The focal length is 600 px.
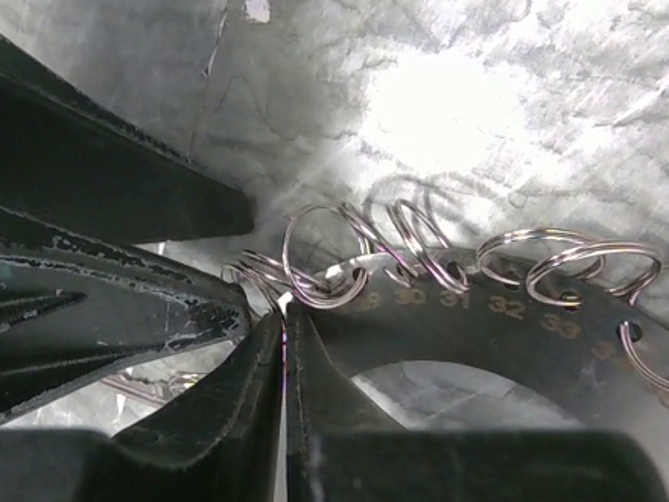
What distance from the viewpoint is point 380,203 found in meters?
0.133

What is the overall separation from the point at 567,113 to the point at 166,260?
3.16 inches

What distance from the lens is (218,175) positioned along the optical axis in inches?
6.04

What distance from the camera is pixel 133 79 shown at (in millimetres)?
156

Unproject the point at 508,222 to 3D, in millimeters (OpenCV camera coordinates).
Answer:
(35, -6, 121)

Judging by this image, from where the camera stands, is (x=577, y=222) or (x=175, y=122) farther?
(x=175, y=122)

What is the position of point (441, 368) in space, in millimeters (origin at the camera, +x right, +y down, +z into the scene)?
(25, 27, 140)

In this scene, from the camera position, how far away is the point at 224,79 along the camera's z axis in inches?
5.60

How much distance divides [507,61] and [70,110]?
88 millimetres

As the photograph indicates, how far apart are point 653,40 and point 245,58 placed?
8.3 centimetres

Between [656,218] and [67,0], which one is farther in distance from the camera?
[67,0]

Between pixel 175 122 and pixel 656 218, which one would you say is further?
pixel 175 122

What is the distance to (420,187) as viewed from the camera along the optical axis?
128 mm

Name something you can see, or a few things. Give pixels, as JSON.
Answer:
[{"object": "split rings", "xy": [332, 254]}, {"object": "keyring", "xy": [491, 330]}]

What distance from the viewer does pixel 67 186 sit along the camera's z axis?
0.135m

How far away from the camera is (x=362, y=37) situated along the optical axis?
0.402 feet

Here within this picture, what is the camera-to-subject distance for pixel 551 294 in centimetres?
12.1
